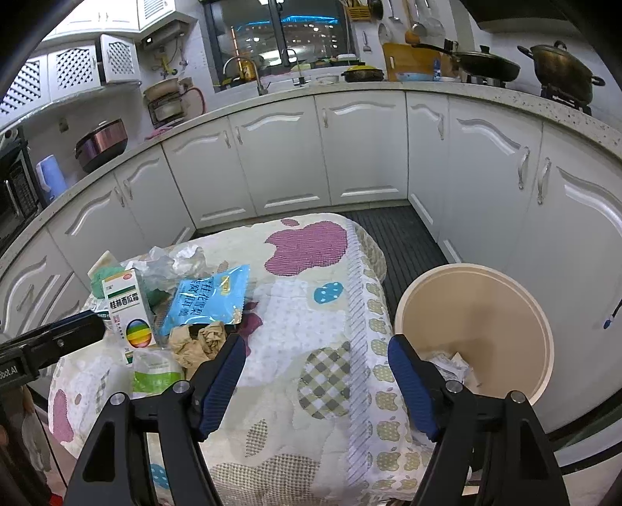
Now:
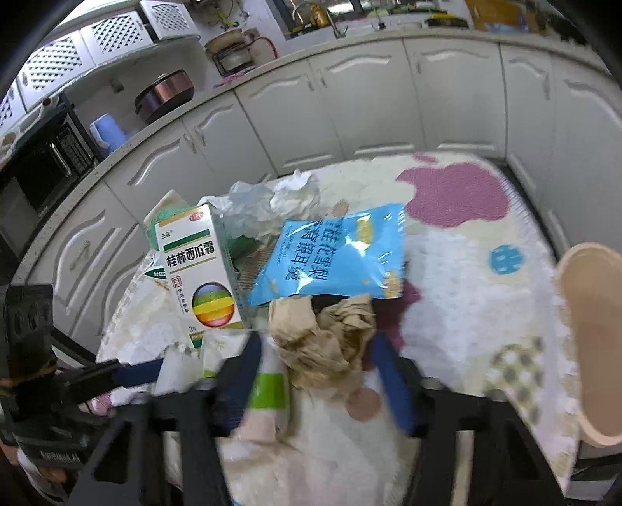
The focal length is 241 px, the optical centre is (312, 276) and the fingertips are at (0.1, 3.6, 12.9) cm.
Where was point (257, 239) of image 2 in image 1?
[166, 292]
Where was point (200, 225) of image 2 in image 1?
[130, 282]
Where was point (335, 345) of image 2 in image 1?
[200, 348]
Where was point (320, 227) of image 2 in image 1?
[200, 283]
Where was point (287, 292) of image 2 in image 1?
[179, 323]
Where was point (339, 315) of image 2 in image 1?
[205, 334]
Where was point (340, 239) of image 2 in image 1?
[211, 291]
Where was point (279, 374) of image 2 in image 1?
[178, 372]
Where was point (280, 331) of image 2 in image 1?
[174, 343]
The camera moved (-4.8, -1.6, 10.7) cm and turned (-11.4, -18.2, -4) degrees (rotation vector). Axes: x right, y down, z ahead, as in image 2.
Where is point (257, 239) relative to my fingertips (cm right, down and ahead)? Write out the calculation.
In image 1: (166, 292)
Lens distortion: too large to triangulate
Estimated depth ~ 24.1 cm
Right of the camera ~ -5.7 cm
Down from the camera ~ -3.7 cm
Offset = (right, down, depth) - fingertips = (-5.7, -3.7, 24.1) - (0.1, 3.6, 12.9) = (-5.8, -7.3, 11.2) cm
Between the fingers? no
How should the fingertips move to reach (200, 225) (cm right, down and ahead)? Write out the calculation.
In image 1: (130, 282)
Lens distortion: too large to triangulate
Estimated depth ~ 16.1 cm
Right of the camera ~ -8.3 cm
Down from the camera ~ -3.8 cm
Offset = (right, down, depth) - fingertips = (-8.3, -3.8, 16.1) - (0.1, 3.6, 12.9) = (-8.4, -7.4, 3.2) cm
Between the fingers? no
